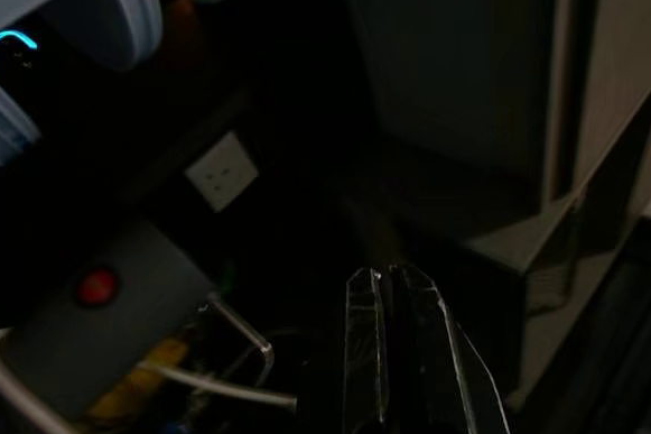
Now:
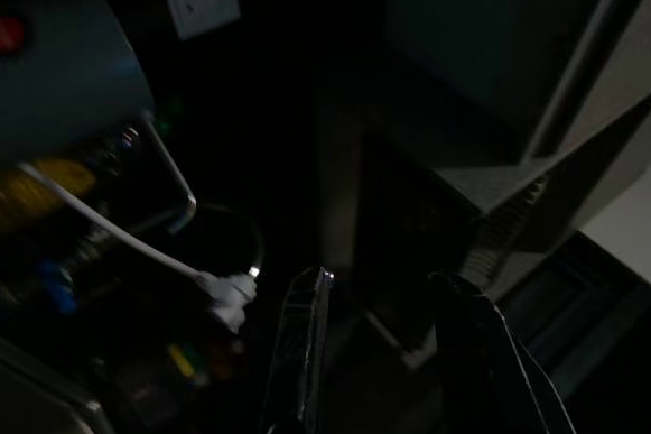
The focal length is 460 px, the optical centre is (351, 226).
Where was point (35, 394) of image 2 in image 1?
out of view
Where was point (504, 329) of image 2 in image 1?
on the gripper
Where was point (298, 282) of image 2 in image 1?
on the gripper
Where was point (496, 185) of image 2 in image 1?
[527, 245]
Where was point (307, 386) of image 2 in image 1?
on the gripper
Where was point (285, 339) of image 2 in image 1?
on the gripper
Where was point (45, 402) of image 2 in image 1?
out of view
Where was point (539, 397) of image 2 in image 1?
on the gripper
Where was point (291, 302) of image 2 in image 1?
on the gripper
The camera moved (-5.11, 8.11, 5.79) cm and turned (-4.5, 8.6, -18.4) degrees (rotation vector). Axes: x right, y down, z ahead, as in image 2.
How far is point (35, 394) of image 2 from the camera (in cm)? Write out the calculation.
Match in image 1: out of view, so can't triangulate
Estimated depth ≈ 55.3 cm
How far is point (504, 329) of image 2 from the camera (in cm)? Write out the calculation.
Match in image 1: it moves with the camera, so can't triangulate
Estimated depth ≈ 8.2 cm
